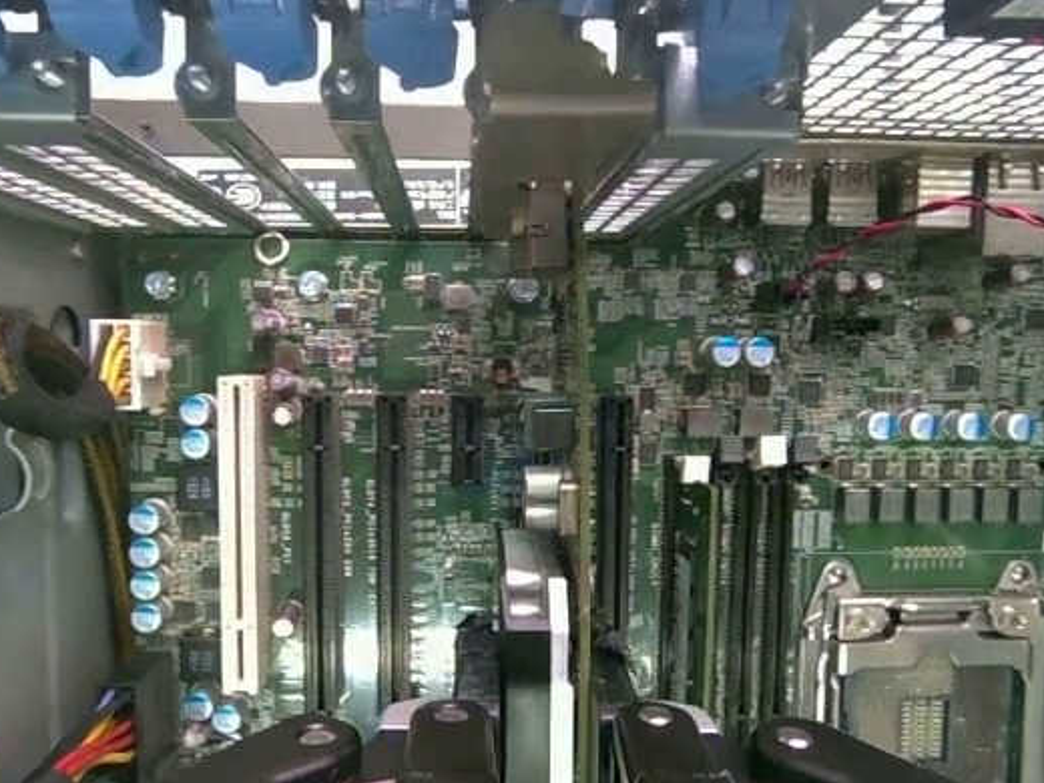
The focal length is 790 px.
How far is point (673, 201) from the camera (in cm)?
16.6
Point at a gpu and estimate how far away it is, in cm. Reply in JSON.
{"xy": [537, 651], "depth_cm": 13.5}
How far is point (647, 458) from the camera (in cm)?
22.6
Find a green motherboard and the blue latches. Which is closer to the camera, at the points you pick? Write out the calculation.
Green motherboard: at (378, 320), depth: about 22.1 cm
Blue latches: at (257, 9), depth: about 9.7 cm
Comparison: 9.7 < 22.1
Closer: blue latches
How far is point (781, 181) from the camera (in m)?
0.206
